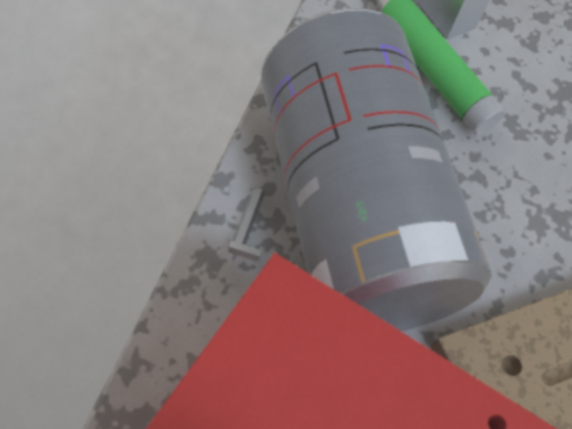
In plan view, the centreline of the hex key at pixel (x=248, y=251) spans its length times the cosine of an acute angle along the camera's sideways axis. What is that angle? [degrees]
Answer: 73°
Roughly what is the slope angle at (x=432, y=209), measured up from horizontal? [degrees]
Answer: 13°
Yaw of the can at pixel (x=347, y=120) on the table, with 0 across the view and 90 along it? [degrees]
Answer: 78°
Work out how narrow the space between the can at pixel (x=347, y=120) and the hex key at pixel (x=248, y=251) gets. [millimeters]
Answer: 15mm
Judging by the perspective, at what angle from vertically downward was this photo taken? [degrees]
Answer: 29°
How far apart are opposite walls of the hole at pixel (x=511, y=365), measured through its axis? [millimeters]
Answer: 9mm
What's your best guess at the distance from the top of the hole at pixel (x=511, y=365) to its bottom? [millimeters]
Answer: 7mm
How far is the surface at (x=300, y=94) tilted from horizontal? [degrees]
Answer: 49°
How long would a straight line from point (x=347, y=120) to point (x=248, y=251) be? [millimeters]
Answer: 73mm
